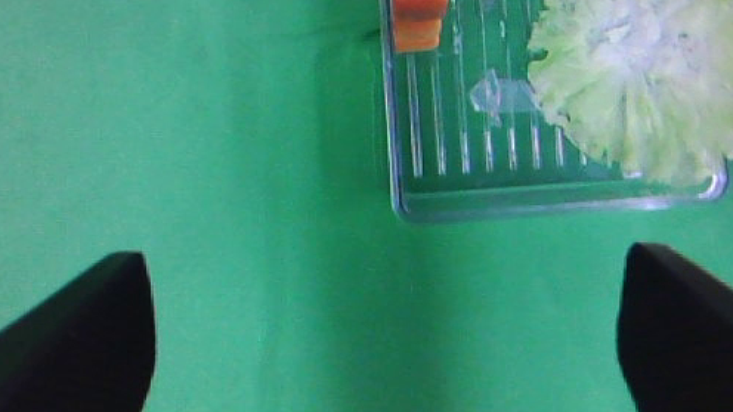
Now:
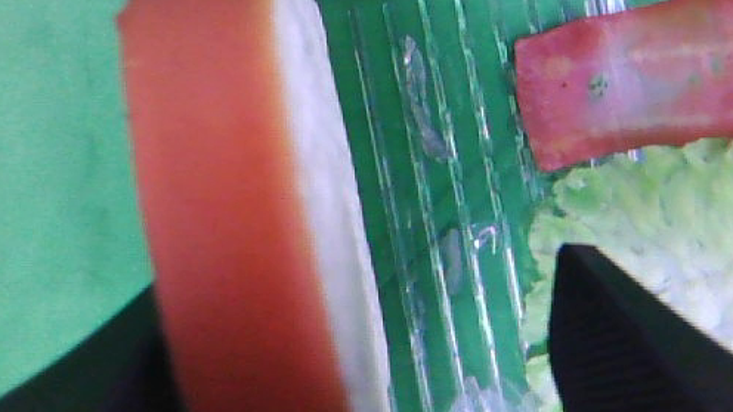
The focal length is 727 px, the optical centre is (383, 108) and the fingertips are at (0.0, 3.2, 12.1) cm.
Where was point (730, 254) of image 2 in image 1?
out of view
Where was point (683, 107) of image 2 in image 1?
out of view
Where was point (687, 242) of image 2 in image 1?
out of view
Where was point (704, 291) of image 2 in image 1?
[652, 17]
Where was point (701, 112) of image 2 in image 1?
out of view
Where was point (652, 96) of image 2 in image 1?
out of view
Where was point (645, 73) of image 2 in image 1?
out of view
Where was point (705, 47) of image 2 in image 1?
out of view
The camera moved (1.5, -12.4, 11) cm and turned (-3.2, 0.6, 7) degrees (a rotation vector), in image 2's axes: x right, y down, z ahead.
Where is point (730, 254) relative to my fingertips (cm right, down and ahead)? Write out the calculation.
Same point in image 1: out of view, so can't triangulate
Depth by eye ≈ 19.9 cm
Right of the camera = (x − centre x) × depth ÷ focal length = (730 − 383) × 19.9 ÷ 727 = 9.5 cm
Down from the camera = (y − centre y) × depth ÷ focal length = (254 − 108) × 19.9 ÷ 727 = 4.0 cm
From the fingertips = (right, down, depth) − fingertips = (9.5, 4.0, 19.9) − (0.0, 3.2, 12.1) = (9.5, 0.8, 7.8) cm
Is that point where the fingertips would close? no
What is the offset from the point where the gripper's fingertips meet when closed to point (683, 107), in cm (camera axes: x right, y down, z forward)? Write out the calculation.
Same point in image 1: out of view, so can't triangulate
Depth by eye ≈ 20.7 cm
Right of the camera = (x − centre x) × depth ÷ focal length = (683 − 383) × 20.7 ÷ 727 = 8.5 cm
Down from the camera = (y − centre y) × depth ÷ focal length = (107 − 108) × 20.7 ÷ 727 = 0.0 cm
From the fingertips = (right, down, depth) − fingertips = (8.5, 0.0, 20.7) − (0.0, 3.2, 12.1) = (8.5, -3.2, 8.6) cm
Is that point where the fingertips would close? no
